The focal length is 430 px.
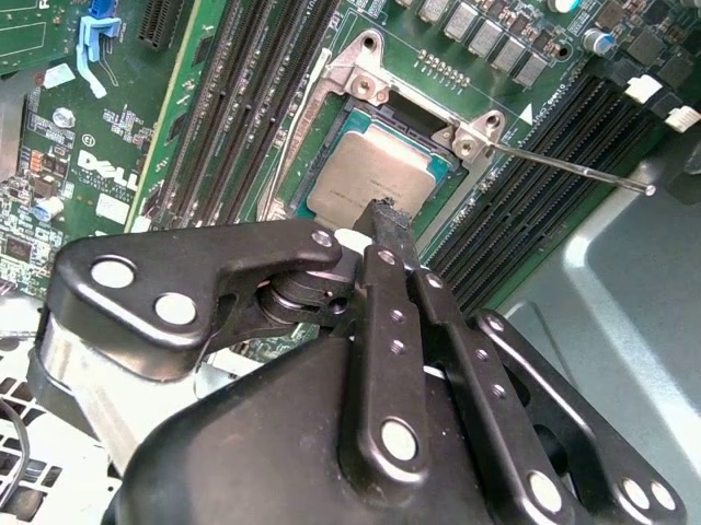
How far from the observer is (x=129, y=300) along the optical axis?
2.63 inches

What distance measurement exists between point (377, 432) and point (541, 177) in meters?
0.150

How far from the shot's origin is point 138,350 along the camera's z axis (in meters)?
0.065

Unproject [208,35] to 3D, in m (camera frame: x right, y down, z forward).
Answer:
(-0.046, -0.074, 0.141)

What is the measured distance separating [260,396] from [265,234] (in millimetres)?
46

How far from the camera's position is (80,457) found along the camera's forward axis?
0.238 meters

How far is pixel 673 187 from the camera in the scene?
165 mm

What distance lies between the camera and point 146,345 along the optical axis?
64 millimetres

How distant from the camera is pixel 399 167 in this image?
17.2cm

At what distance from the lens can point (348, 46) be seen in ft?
0.504

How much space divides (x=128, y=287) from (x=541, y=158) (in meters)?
0.126

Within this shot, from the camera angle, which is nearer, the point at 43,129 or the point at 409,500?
the point at 409,500

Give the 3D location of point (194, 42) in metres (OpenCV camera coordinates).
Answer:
(-0.048, -0.067, 0.132)

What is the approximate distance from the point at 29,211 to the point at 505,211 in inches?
8.42

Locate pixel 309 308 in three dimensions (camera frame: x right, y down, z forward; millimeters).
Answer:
(-10, 13, 113)

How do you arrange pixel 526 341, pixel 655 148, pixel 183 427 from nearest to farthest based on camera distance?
pixel 183 427 < pixel 526 341 < pixel 655 148

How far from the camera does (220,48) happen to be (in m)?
0.152

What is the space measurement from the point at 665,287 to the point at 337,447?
14.4cm

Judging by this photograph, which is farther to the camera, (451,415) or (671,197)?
(671,197)

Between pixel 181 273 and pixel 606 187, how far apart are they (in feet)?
0.584

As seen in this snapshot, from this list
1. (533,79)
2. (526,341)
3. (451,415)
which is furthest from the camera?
(533,79)

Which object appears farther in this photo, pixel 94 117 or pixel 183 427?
pixel 94 117

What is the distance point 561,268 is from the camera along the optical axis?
7.69 inches
